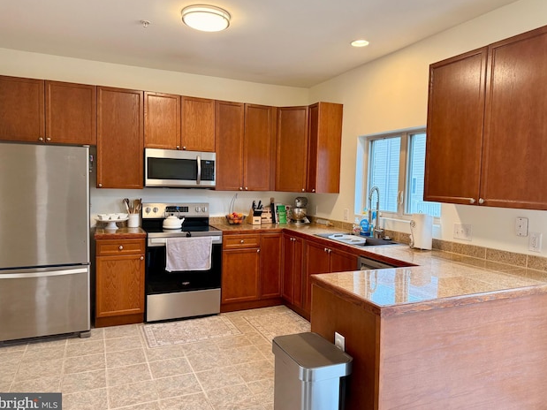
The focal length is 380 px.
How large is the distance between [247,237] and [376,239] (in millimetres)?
1334

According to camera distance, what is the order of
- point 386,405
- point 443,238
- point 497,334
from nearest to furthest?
point 386,405 < point 497,334 < point 443,238

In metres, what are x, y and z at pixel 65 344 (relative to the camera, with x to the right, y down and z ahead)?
(-1.75, 1.17, 3.20)

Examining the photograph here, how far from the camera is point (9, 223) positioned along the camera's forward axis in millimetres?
3033

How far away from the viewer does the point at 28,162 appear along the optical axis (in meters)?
3.06

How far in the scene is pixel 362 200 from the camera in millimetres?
3998

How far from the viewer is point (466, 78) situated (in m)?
2.36

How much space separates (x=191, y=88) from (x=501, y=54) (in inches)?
125

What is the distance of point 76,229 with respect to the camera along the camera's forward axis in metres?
3.24

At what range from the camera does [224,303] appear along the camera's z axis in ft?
13.1

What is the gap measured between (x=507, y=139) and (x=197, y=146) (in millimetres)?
2897

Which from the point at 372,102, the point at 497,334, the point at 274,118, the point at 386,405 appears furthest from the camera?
the point at 274,118

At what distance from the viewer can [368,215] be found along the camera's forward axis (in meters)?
3.86

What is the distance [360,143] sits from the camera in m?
3.95

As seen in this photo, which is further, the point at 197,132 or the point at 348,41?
the point at 197,132

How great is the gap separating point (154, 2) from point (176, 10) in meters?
0.17

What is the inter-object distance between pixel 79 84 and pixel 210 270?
7.20 feet

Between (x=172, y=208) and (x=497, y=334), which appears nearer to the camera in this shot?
(x=497, y=334)

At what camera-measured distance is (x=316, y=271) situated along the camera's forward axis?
3.63 m

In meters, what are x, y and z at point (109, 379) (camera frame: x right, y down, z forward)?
(-1.14, 1.21, 2.65)

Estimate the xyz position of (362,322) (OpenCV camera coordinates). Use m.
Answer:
(0.38, 0.50, 1.61)

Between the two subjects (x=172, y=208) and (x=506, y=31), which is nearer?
(x=506, y=31)

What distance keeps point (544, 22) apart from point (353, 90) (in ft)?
6.30
